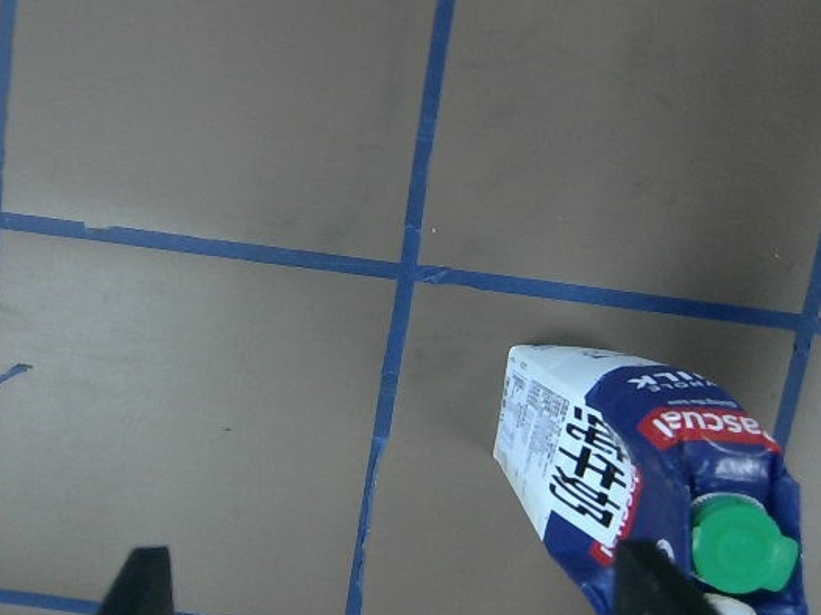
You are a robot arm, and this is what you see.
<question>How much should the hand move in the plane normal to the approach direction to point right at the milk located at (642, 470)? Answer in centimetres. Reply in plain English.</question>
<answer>Shift 10.5 cm to the right and 2.1 cm down.</answer>
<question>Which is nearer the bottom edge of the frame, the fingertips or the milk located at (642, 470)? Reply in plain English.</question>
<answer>The fingertips are nearer the bottom of the frame than the milk located at (642, 470).</answer>
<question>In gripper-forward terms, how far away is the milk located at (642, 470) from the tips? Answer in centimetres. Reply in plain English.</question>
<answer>It's 11.4 cm.</answer>
